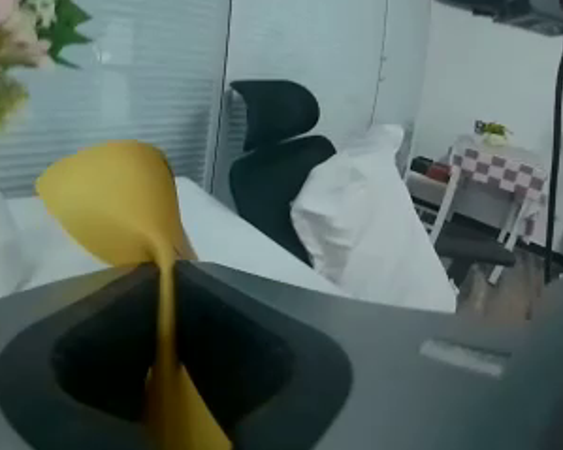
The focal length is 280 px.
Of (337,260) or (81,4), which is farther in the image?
(337,260)

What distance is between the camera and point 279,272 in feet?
1.43

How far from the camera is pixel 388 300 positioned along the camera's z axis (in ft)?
2.42

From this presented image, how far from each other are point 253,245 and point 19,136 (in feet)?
1.51

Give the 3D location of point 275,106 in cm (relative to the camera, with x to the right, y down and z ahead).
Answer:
(-0.2, -27.9, 66.1)

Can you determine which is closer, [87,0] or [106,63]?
[87,0]

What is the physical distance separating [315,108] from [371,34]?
74.1 cm

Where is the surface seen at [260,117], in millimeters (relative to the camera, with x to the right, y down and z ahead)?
(-36, -228, 597)

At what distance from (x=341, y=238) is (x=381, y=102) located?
1220 mm

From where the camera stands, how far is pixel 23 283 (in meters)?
0.25

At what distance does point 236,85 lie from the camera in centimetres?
58.3

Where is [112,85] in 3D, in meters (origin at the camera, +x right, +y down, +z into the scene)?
(-0.320, -0.261, 0.436)

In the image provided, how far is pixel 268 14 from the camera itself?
657 millimetres

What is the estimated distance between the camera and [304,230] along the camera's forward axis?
0.61 metres

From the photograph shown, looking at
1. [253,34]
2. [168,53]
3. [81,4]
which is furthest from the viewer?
[253,34]

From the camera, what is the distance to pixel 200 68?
0.58m

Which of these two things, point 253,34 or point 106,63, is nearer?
point 106,63

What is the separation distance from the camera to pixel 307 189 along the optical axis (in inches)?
23.08

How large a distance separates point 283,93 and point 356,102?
73.0 cm

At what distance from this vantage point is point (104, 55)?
39.1cm

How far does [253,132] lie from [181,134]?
0.618 feet

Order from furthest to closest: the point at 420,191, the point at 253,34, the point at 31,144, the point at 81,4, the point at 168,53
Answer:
the point at 420,191 > the point at 253,34 > the point at 168,53 > the point at 31,144 > the point at 81,4

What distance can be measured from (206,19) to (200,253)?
52.1 cm
